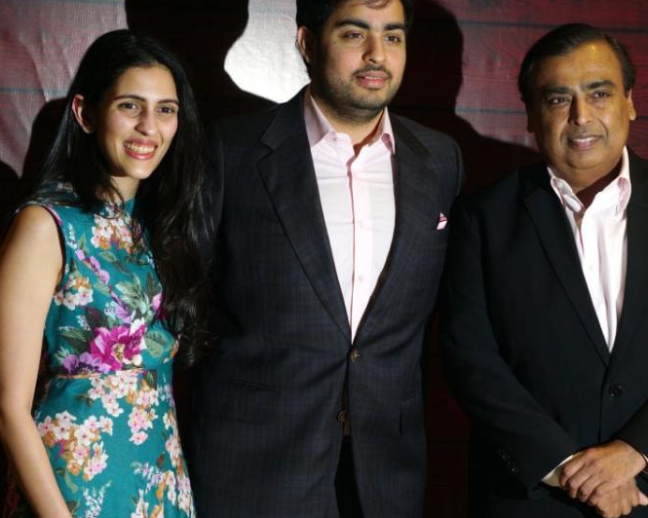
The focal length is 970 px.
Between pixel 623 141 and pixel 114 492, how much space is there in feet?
3.62

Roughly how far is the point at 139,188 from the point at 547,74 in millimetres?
781

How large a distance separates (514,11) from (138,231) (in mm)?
1149

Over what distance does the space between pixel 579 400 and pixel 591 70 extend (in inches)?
23.9

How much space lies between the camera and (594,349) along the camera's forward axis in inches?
67.3

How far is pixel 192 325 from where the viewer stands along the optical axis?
1729 mm

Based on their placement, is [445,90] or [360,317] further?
[445,90]

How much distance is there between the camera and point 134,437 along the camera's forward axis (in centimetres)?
158

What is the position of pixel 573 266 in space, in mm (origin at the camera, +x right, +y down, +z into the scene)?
(450, 13, 1743)

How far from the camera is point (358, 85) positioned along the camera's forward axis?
1.84 m

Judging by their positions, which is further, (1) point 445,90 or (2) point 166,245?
(1) point 445,90

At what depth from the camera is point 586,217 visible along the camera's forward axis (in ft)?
5.86

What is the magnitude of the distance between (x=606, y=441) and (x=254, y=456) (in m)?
0.64

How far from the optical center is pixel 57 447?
1526 millimetres

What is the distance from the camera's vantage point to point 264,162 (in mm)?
1847

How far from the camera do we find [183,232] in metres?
1.74

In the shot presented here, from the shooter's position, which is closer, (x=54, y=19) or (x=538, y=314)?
(x=538, y=314)

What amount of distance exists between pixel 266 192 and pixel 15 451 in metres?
0.65

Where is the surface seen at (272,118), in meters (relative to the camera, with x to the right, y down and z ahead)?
(-0.10, -0.27, 1.91)

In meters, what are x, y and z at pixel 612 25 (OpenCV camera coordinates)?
(0.70, -0.56, 2.35)

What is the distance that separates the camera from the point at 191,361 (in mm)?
1774
